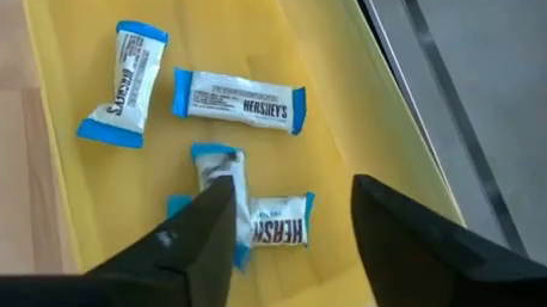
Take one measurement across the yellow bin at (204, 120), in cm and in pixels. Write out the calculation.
True size ≈ 20.2 cm
Endpoints: (54, 150), (394, 83)
Size in the image = sqrt((394 - 54)^2 + (150 - 83)^2) = 347 px
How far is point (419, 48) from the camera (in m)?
1.620
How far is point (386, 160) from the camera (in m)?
0.251
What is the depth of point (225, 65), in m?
0.275
